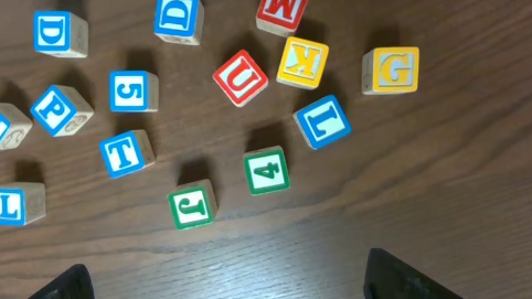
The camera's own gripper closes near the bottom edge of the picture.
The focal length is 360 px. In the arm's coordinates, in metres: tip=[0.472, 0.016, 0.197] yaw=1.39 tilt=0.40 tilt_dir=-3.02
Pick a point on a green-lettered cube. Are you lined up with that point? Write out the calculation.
Green-lettered cube: at (264, 161)
Spot straight below the gripper: (248, 192)
Gap right in the image ≈ 0.011 m
Gap up in the image ≈ 0.023 m
Image right, in the arm's axes = (cos(yaw), sin(yaw)) = (cos(1.39), sin(1.39)) = (0.180, 0.984)
Image up, in the arm's axes = (-sin(yaw), cos(yaw)) = (-0.984, 0.180)
Move = gap right × image right + gap up × image up = 0.011 × (0.180, 0.984) + 0.023 × (-0.984, 0.180) = (-0.021, 0.015) m
Target = tip + move = (0.472, 0.016) + (-0.021, 0.015) = (0.451, 0.031) m
Length of the move = √((-0.021)² + 0.015²) = 0.026 m
Lined up (within 0.02 m)? 0.026 ≥ 0.02, so no
